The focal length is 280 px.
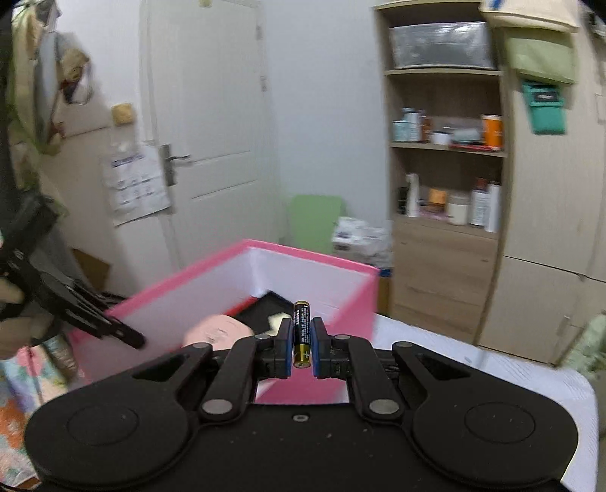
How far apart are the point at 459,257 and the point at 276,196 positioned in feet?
3.90

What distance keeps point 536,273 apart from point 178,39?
1.85 meters

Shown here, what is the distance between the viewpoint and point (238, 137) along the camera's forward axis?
1.43 meters

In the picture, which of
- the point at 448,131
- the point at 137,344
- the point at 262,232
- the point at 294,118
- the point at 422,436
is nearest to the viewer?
the point at 422,436

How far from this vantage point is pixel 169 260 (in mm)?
1262

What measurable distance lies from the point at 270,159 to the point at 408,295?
1.14 meters

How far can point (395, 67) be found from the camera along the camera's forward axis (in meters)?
0.85

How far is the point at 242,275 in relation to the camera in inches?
16.30

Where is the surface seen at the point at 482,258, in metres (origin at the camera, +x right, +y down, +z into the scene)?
(0.689, -0.022, 0.909)

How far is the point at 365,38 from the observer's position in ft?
3.44

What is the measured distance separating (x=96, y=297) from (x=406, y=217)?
3.663 ft

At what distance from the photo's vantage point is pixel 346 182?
1530mm

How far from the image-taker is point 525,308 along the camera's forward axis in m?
0.82

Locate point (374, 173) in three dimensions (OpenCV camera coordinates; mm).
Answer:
(392, -478, 1397)

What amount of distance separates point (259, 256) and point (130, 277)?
100.0 centimetres

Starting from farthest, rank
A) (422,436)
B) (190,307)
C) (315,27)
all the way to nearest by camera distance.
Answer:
1. (315,27)
2. (190,307)
3. (422,436)

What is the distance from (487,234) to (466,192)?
25.1cm

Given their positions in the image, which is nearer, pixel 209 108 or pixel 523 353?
pixel 523 353

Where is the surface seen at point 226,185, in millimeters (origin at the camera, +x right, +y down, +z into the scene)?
(-399, -426, 1453)

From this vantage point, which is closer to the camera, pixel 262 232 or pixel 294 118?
pixel 294 118

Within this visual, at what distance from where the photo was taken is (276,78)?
4.775 feet

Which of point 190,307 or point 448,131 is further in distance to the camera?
point 448,131

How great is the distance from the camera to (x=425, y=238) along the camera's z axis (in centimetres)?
104.5
